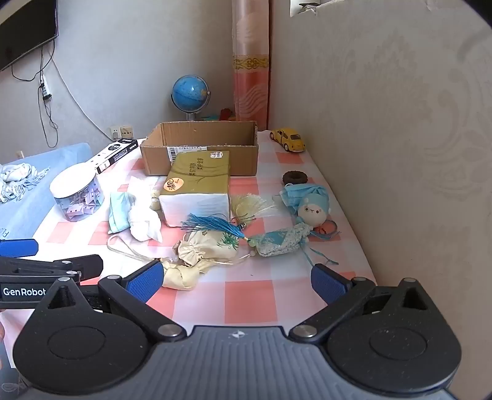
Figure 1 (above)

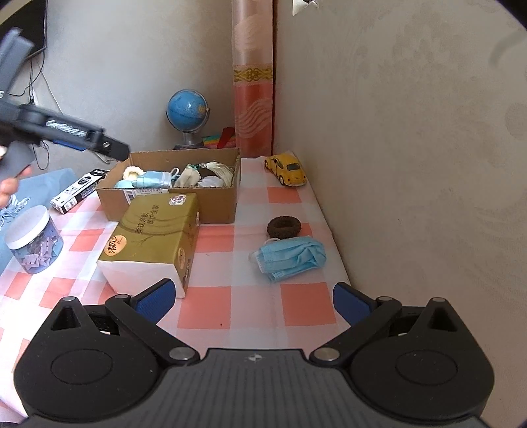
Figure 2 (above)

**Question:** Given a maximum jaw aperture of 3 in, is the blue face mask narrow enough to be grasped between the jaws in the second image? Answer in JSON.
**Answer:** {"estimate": true}

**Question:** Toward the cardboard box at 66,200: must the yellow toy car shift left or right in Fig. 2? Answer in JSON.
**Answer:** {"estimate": "left"}

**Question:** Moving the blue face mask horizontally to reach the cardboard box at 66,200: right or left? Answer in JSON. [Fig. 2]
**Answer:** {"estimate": "left"}

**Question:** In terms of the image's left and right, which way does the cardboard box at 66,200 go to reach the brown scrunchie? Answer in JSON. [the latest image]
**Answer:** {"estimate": "right"}

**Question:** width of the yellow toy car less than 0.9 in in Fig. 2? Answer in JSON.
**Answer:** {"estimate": false}

